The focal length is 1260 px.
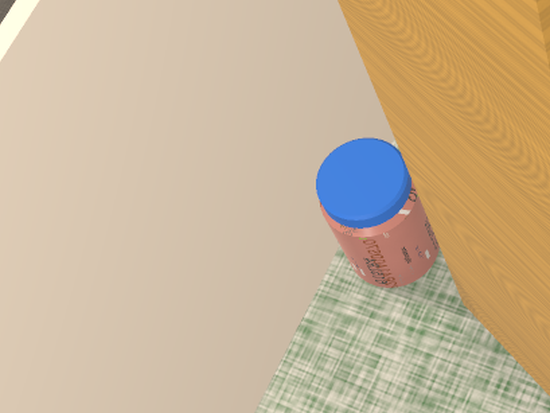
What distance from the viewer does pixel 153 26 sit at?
3.546ft

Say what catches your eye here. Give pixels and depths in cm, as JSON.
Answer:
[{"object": "jar", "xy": [375, 213], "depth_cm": 77.0}]

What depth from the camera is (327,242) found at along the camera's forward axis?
151.8 centimetres

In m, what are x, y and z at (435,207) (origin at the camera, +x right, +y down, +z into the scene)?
(0.088, 0.001, 0.691)

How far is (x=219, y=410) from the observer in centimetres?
140.0

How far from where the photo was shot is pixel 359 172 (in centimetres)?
78.6

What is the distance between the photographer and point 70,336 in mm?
1108

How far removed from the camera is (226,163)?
1.255 meters

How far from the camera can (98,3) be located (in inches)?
39.62

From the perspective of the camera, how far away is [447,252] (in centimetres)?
75.4
